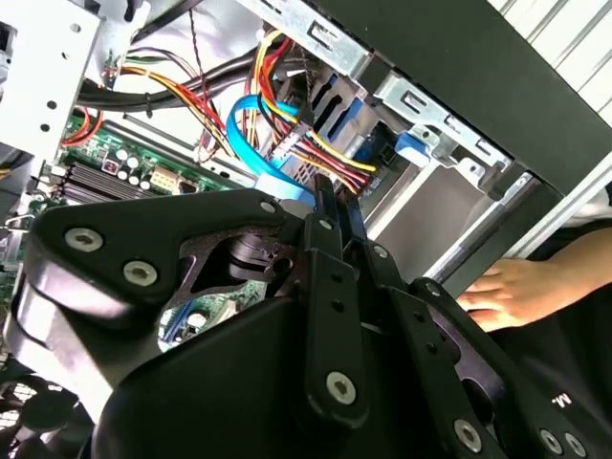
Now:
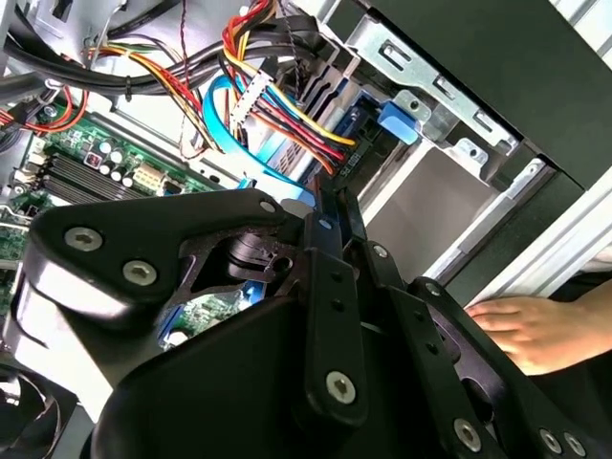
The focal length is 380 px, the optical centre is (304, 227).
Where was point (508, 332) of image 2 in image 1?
[491, 291]
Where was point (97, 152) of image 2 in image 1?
[113, 159]
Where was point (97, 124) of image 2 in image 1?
[112, 132]
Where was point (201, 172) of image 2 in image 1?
[212, 169]
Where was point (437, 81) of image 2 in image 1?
[447, 120]
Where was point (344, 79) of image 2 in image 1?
[357, 99]
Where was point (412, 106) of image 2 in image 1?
[424, 135]
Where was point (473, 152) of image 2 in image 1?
[473, 168]
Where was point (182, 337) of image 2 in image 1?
[200, 317]
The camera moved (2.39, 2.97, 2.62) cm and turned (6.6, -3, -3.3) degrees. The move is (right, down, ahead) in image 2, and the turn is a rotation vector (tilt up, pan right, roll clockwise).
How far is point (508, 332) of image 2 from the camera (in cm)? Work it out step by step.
In image 1: (491, 291)
Lens distortion: small
With the camera's turn undone = (491, 291) rotated by (-6.6, 3, 3.3) degrees = (517, 352)
Parallax in y = 352 - 332 = 20 px
Pixels from centre = 352 - 227 = 125 px
Depth = (focal length × move down - pixels from centre × move ahead) / parallax = (380 × 2.97 - 125 × 2.62) / 20 = (1128.6 - 327.5) / 20 = 801.1 / 20 = 40.1 cm
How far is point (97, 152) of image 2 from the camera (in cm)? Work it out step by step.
In image 1: (113, 159)
Lens distortion: small
With the camera's turn undone = (113, 159) rotated by (-6.6, 3, 3.3) degrees = (143, 195)
Parallax in x = 143 - 97 = 46 px
Pixels from centre = 143 - 304 = -161 px
Depth = (focal length × move right - pixels from centre × move ahead) / parallax = (380 × 2.39 - (-161) × 2.62) / 46 = (908.2 - (-421.82)) / 46 = 1330.02 / 46 = 28.9 cm
